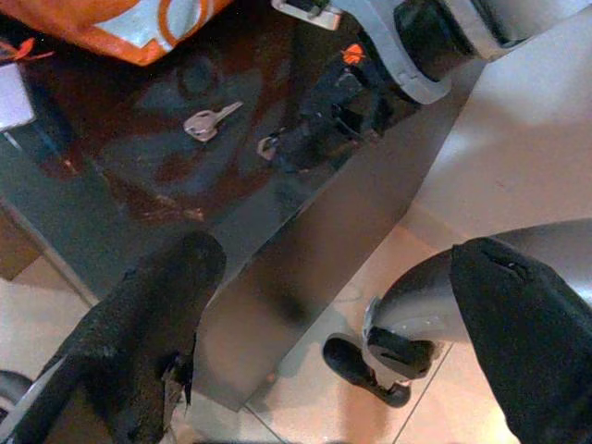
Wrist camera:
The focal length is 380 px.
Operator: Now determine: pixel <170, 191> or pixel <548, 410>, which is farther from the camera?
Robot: Pixel <170, 191> is further away.
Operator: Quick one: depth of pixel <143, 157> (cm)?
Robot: 28.9 cm or so.
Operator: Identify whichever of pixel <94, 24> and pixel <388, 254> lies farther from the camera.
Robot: Probably pixel <388, 254>.
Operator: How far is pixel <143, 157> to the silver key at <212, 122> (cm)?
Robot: I get 6.1 cm.
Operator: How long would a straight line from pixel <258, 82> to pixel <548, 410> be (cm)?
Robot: That's roughly 31.8 cm.
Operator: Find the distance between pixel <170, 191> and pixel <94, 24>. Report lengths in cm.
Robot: I'd say 17.0 cm.
